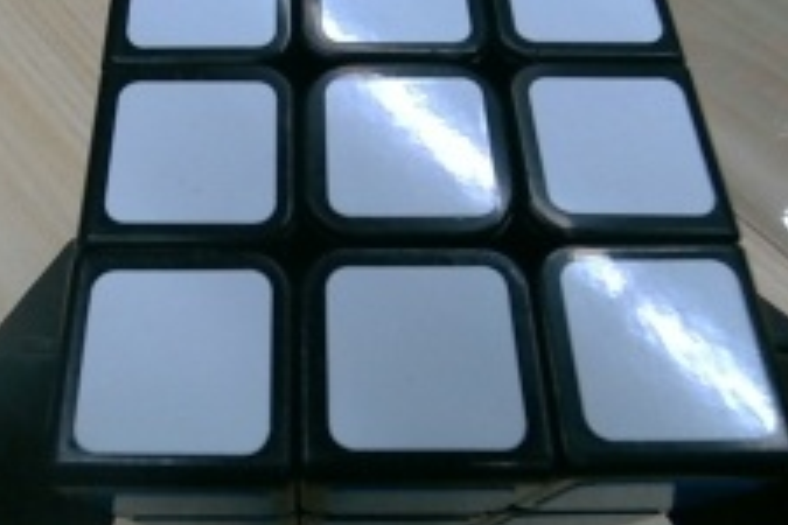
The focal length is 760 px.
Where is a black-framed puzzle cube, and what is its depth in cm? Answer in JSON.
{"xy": [415, 341], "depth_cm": 6.5}
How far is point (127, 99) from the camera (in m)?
0.078
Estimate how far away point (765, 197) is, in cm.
16.0
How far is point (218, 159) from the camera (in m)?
0.074
